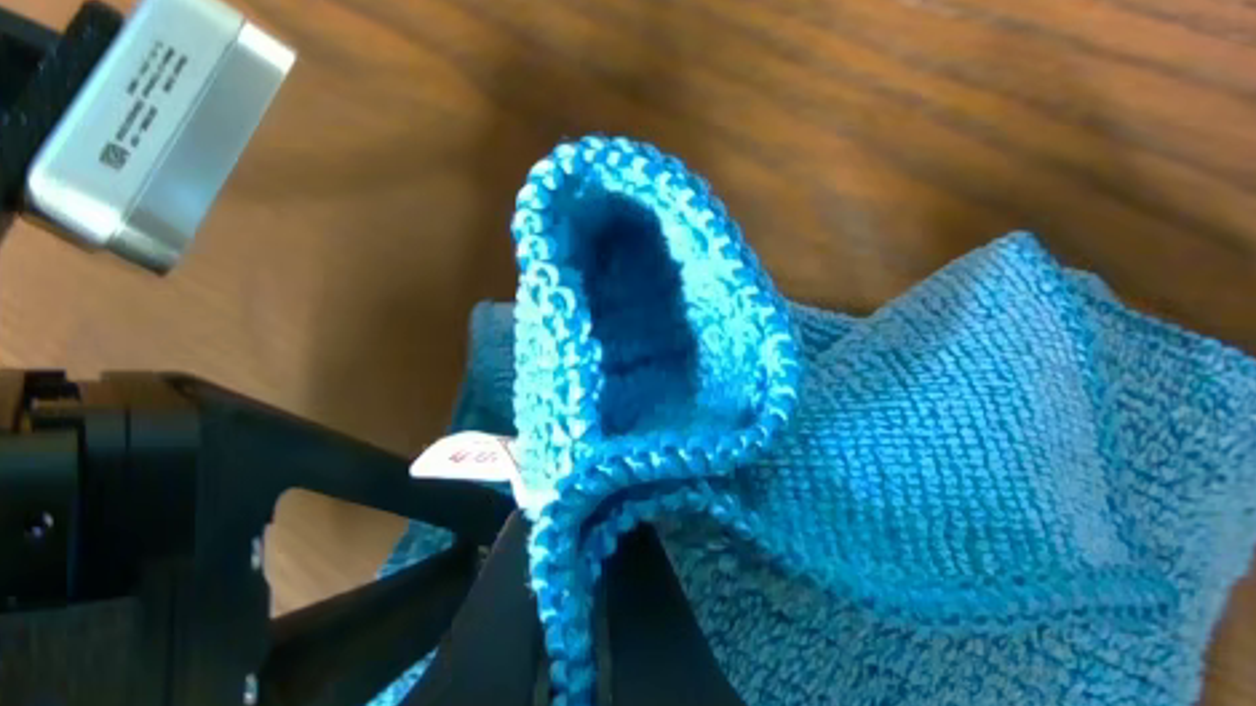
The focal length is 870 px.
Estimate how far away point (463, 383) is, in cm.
21.6
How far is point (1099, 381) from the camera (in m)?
0.154
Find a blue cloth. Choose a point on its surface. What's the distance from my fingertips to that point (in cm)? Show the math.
Where the fingertips would meet: pixel (570, 579), depth: about 9.5 cm
Blue cloth: pixel (958, 480), depth: about 14.0 cm
Ahead = object depth - fingertip depth = 14.0 - 9.5 = 4.5 cm
Right of the fingertips: about 6.3 cm
Down from the fingertips: about 0.1 cm
Total distance = sqrt(ahead^2 + right^2 + down^2) = sqrt(4.5^2 + 6.3^2 + 0.1^2) = 7.7 cm
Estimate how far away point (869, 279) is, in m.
0.194
